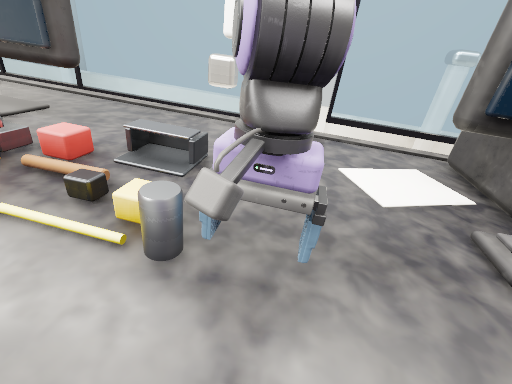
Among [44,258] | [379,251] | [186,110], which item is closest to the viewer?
[44,258]

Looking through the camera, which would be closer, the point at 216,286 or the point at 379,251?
the point at 216,286

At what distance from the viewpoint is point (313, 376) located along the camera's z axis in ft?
0.662

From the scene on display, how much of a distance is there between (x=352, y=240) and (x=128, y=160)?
0.407 metres

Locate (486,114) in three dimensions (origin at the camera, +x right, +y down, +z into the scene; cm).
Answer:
(38.7, -13.0, 43.7)

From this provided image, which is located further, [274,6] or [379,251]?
[379,251]

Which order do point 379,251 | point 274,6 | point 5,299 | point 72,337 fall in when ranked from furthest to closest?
point 379,251 → point 5,299 → point 72,337 → point 274,6

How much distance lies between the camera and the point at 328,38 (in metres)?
0.168

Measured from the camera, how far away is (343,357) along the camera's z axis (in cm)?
21.8

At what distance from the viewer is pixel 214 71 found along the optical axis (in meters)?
1.464

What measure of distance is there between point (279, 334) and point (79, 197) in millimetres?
319

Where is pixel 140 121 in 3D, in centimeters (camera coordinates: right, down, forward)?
(-22.5, -13.7, 50.7)

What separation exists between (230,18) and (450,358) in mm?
1655

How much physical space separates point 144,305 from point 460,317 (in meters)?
0.316

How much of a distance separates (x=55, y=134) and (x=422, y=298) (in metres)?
0.588

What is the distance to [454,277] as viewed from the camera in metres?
0.321

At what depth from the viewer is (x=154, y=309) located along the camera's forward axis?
23.5 centimetres

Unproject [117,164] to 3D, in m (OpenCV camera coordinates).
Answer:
(-0.254, -0.050, 0.477)

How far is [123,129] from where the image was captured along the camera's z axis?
650mm

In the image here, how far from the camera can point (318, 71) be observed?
18.3cm

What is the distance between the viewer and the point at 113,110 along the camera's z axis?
0.789 meters

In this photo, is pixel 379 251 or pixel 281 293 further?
pixel 379 251

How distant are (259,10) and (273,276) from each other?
9.49 inches
